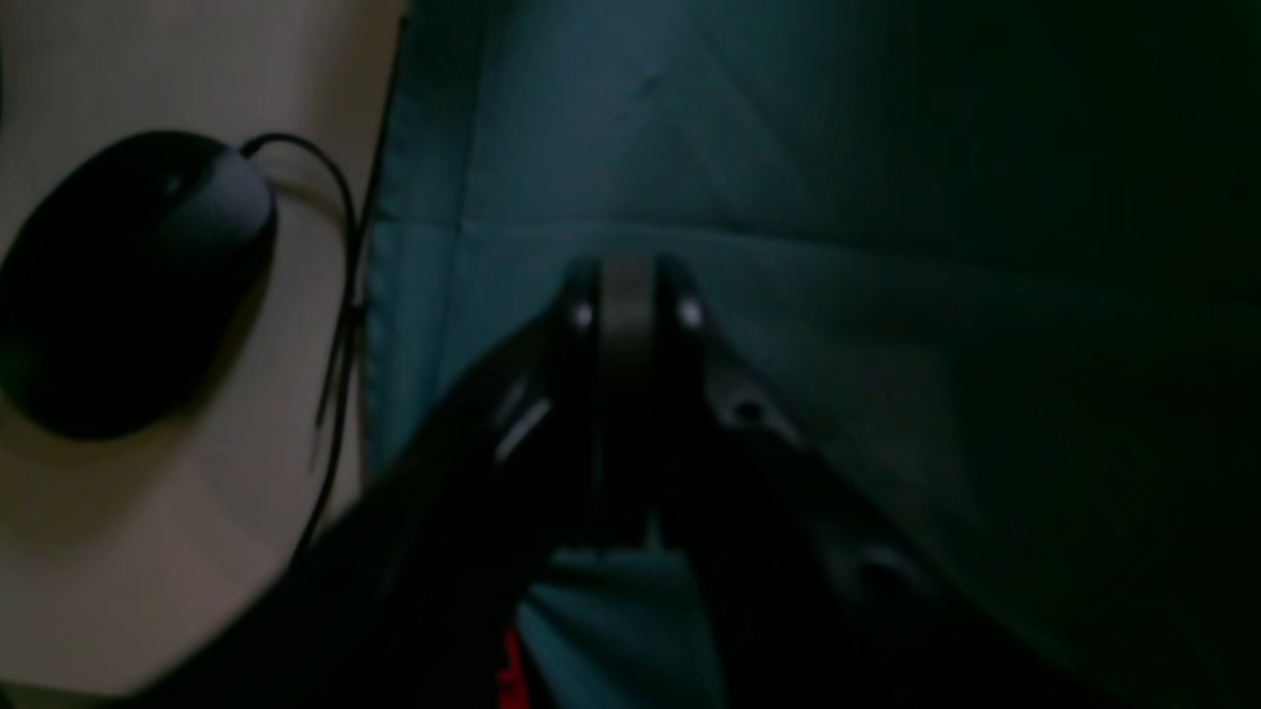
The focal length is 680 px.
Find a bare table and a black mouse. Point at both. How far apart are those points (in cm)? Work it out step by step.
Bare table: pixel (315, 62), depth ≈ 24.1 cm
Black mouse: pixel (129, 281), depth ≈ 20.5 cm
Gap in the image plane ≈ 9.2 cm
Depth gap = 24.1 − 20.5 = 3.6 cm
Distance = √(gap in the image plane² + depth gap²) = √(9.2² + 3.6²) = 9.9 cm
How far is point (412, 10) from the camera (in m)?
0.240
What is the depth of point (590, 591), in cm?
22.2
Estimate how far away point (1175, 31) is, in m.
0.245
